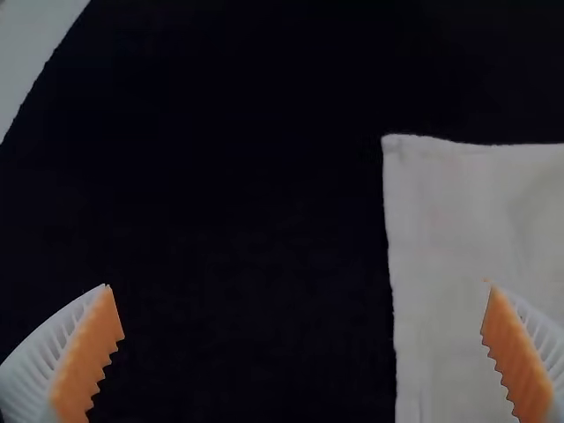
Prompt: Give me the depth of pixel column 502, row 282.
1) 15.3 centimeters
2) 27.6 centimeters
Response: 2

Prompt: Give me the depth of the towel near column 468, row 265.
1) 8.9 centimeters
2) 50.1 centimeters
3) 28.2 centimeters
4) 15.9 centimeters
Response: 3

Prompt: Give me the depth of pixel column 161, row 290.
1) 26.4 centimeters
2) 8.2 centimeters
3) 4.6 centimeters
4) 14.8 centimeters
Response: 1

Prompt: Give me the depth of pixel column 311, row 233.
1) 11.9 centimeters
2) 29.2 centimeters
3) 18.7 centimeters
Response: 2

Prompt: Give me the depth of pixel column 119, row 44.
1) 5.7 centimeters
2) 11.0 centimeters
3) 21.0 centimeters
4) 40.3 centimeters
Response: 4

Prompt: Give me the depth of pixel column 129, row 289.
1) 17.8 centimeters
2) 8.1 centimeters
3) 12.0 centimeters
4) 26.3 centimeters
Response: 4

